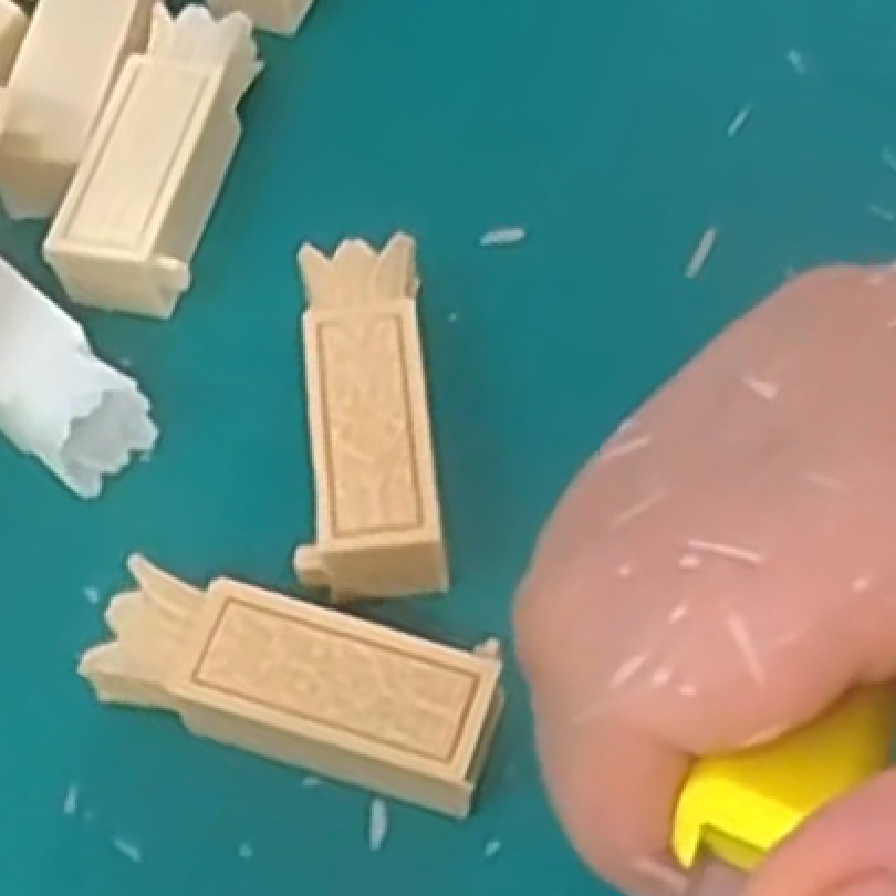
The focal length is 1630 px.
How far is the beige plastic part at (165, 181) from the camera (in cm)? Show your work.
Edge pixels: (204, 6), (100, 309)
Actual size ≈ 6.1 cm
Size in pixels = √((204 - 100)² + (309 - 6)²) = 320 px
Depth = focal length × actual size / size in pixels = 1630 × 6.1 / 320 = 31.1 cm
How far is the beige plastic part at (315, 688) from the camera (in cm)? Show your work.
Edge pixels: (104, 615), (494, 733)
Actual size ≈ 6.3 cm
Size in pixels = √((494 - 104)² + (733 - 615)²) = 407 px
Depth = focal length × actual size / size in pixels = 1630 × 6.3 / 407 = 25.2 cm
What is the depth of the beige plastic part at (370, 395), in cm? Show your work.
Edge pixels: (343, 240), (375, 598)
Actual size ≈ 6.2 cm
Size in pixels = √((375 - 343)² + (598 - 240)²) = 359 px
Depth = focal length × actual size / size in pixels = 1630 × 6.2 / 359 = 28.2 cm
